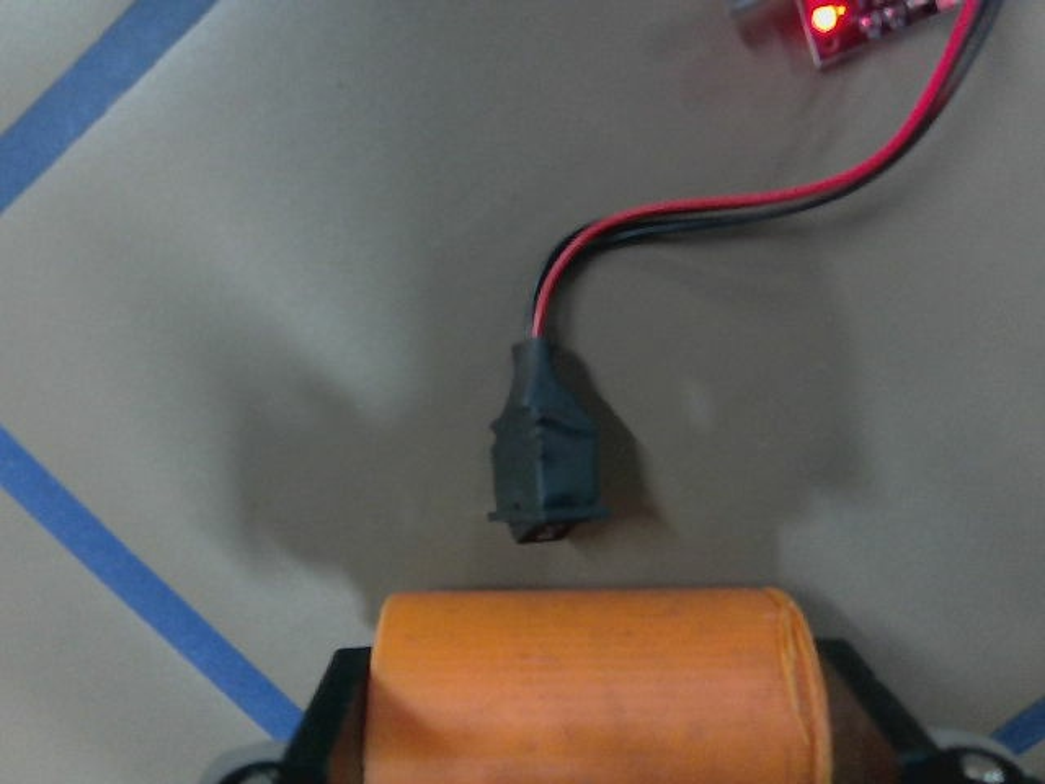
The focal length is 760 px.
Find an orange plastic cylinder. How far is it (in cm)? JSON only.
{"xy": [528, 686], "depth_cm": 13.2}
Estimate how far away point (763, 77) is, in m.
0.146
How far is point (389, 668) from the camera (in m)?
0.134
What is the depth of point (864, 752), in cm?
12.2
